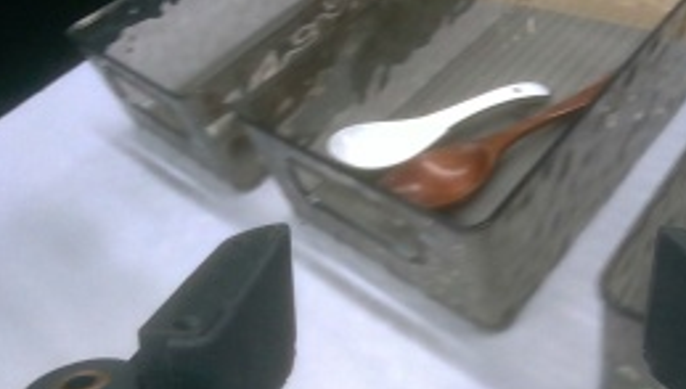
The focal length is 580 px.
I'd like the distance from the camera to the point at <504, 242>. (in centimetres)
21 centimetres
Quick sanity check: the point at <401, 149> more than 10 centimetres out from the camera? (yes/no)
yes
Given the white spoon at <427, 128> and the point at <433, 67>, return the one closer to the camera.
the white spoon at <427, 128>
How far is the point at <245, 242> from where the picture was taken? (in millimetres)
94 millimetres
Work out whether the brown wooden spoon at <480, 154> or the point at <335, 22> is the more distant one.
the point at <335, 22>
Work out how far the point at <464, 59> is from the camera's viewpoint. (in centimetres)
39 centimetres
